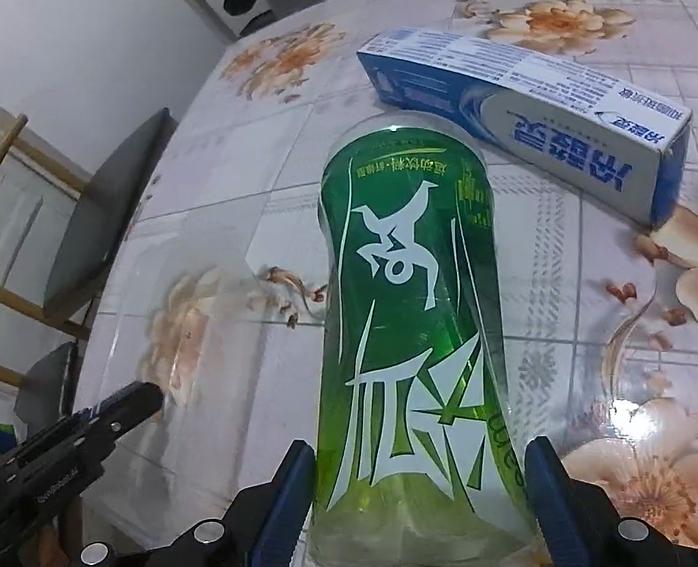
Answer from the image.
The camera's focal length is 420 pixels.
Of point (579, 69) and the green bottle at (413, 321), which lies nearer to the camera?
green bottle at (413, 321)
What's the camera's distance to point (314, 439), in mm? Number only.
181
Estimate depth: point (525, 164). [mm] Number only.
195
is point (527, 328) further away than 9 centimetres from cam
yes
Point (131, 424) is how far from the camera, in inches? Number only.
8.1
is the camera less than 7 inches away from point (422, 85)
no
